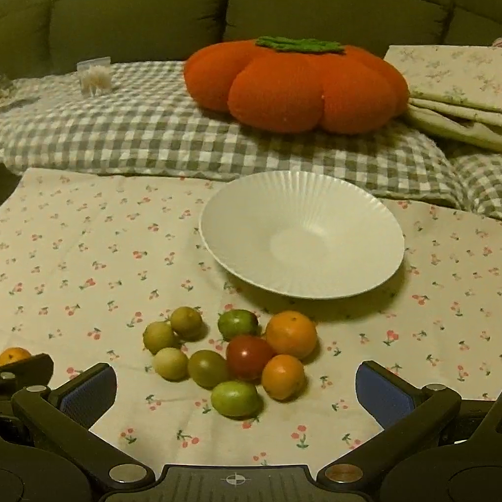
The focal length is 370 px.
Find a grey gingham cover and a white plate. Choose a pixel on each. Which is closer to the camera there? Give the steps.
Grey gingham cover: at (147, 126), depth ≈ 50.5 cm
White plate: at (306, 235), depth ≈ 40.9 cm
Compare the depths: 40.9 < 50.5
Closer: white plate
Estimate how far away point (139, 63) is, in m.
0.814
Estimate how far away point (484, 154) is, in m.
0.519
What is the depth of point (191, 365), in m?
0.277
